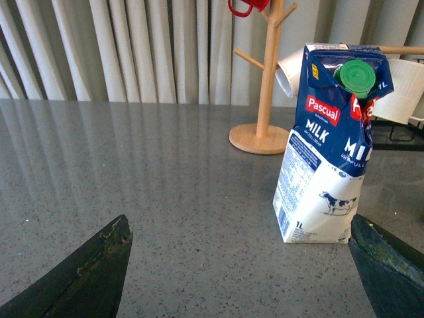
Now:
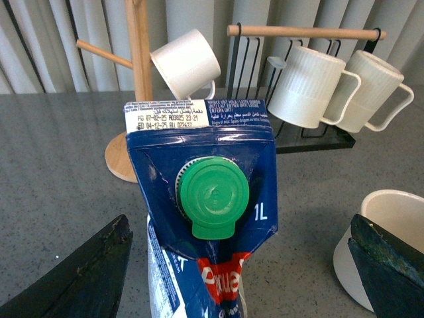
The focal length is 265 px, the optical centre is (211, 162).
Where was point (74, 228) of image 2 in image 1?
[214, 171]
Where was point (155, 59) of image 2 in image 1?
[281, 63]
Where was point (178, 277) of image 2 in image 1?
[320, 149]
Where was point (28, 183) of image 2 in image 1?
[178, 146]
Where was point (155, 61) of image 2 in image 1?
[281, 65]
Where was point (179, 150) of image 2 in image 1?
[336, 59]
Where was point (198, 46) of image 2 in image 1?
hidden
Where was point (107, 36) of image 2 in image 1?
[230, 62]
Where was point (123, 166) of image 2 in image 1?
[244, 141]
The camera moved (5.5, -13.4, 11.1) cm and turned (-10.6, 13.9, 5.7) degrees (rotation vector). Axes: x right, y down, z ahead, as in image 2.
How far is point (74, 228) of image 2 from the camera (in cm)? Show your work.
Same point in image 1: (214, 171)
Lens distortion: small
With the camera's turn undone = (214, 171) rotated by (10.6, -13.9, -5.7) degrees = (147, 124)
Disparity in y = 124 − 228 = -104 px
Pixels from centre = 124 − 162 = -38 px
Depth = (focal length × move down − pixels from centre × move ahead) / disparity = (265 × (-13.4) − (-38) × 11.1) / (-104) = (-3551 − (-421.8)) / (-104) = -3129.2 / (-104) = 30.1 cm
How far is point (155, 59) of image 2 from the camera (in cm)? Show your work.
Same point in image 1: (281, 63)
Lens distortion: small
With the camera's turn undone = (281, 63) rotated by (10.6, -13.9, -5.7) degrees = (205, 2)
Disparity in y = 2 − 59 = -57 px
Pixels from centre = 2 − 162 = -160 px
Depth = (focal length × move down − pixels from centre × move ahead) / disparity = (265 × (-13.4) − (-160) × 11.1) / (-57) = (-3551 − (-1776)) / (-57) = -1775 / (-57) = 31.1 cm
